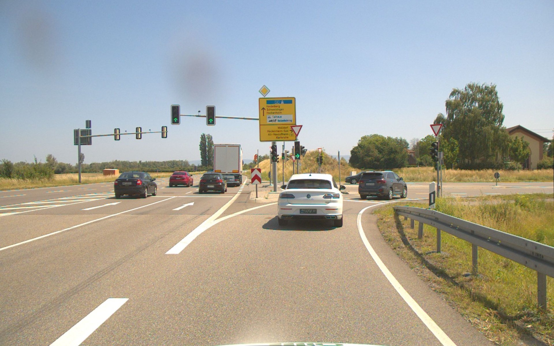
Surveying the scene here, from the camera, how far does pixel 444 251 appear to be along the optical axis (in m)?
9.03

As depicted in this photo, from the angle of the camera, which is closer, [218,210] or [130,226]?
[130,226]

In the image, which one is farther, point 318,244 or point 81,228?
point 81,228

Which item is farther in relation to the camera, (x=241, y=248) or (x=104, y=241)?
(x=104, y=241)

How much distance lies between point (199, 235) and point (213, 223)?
95.6 inches

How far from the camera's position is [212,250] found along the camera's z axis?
9023 millimetres

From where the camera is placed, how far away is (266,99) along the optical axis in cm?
3333

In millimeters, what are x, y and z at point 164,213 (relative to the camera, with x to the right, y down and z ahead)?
(-4270, 1506, 17074)

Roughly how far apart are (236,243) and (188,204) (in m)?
12.0

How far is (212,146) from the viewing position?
44.3 m

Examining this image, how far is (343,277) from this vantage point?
6.86 metres

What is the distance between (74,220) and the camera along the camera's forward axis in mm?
14443

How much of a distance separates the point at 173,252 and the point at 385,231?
19.0 feet

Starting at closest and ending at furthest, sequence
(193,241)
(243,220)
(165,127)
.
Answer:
(193,241) < (243,220) < (165,127)

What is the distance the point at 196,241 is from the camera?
33.2ft

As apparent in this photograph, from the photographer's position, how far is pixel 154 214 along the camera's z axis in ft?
54.1

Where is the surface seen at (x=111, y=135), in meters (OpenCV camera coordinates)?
(-19.93, -3.91, 54.66)

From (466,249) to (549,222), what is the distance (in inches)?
712

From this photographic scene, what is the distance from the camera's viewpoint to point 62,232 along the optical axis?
11.6 metres

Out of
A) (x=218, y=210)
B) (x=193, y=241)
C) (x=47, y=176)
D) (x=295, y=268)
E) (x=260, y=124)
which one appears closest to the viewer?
(x=295, y=268)

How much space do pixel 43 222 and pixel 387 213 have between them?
11.2 meters

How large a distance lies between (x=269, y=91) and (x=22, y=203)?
1760 centimetres

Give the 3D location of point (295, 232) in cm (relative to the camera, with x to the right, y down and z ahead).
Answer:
(34, 148, 1161)
